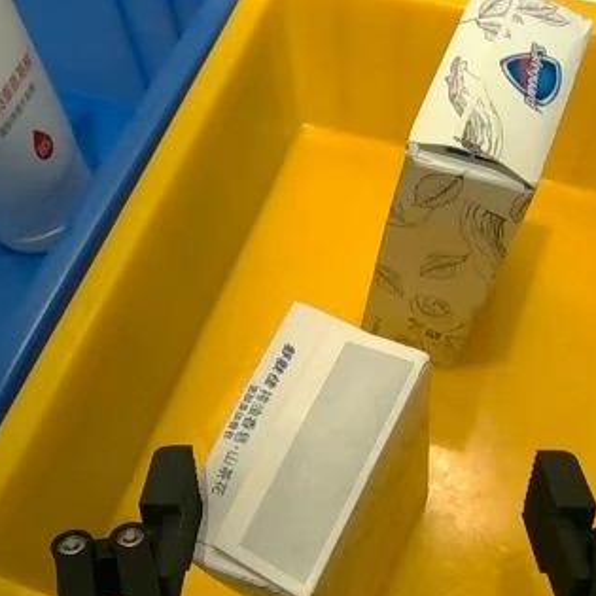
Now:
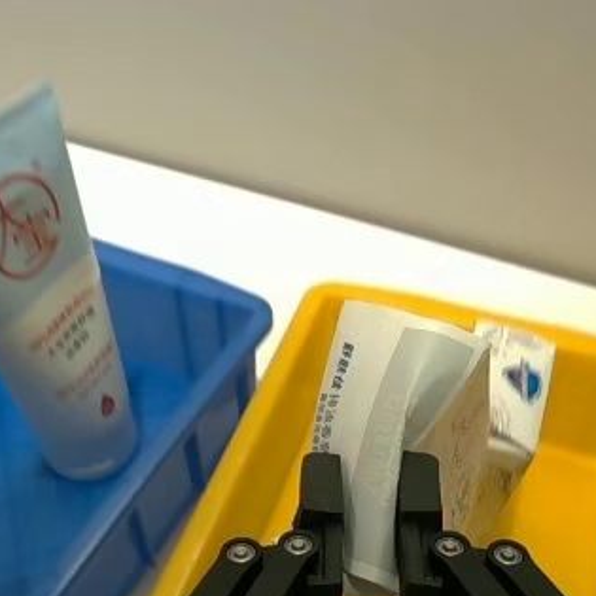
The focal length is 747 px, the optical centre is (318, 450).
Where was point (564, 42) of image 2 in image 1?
out of view
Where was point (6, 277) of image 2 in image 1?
out of view
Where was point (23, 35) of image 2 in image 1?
out of view
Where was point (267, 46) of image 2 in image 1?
out of view
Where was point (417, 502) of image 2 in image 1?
moved
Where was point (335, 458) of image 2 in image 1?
moved
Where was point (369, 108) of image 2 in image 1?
out of view
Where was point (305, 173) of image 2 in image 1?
out of view
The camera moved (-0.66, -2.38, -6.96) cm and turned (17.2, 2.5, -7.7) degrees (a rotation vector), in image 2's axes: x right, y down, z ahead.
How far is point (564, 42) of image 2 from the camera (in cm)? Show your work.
Same point in image 1: out of view, so can't triangulate
Estimated depth ≈ 35.1 cm
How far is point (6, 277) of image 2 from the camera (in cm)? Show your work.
Same point in image 1: out of view, so can't triangulate
Estimated depth ≈ 25.3 cm
